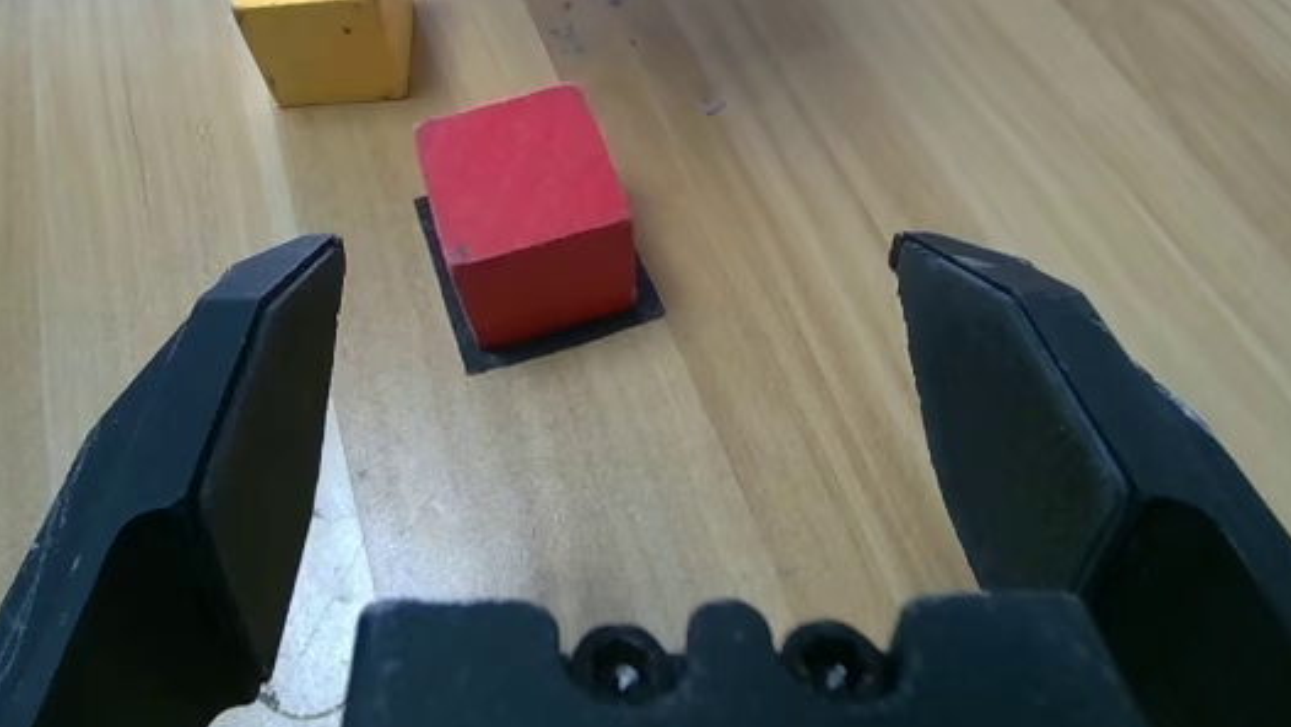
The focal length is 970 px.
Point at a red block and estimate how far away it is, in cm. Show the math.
Pixel: (533, 219)
Edge pixels: (500, 103), (563, 328)
Apparent span = √((563 − 500)² + (328 − 103)²) = 234 px
Actual span ≈ 5.5 cm
Distance = focal length × actual span ÷ apparent span = 970 × 5.5 ÷ 234 = 22.8 cm
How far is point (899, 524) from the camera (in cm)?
20.2
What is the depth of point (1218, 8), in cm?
26.5
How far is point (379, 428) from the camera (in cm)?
22.7
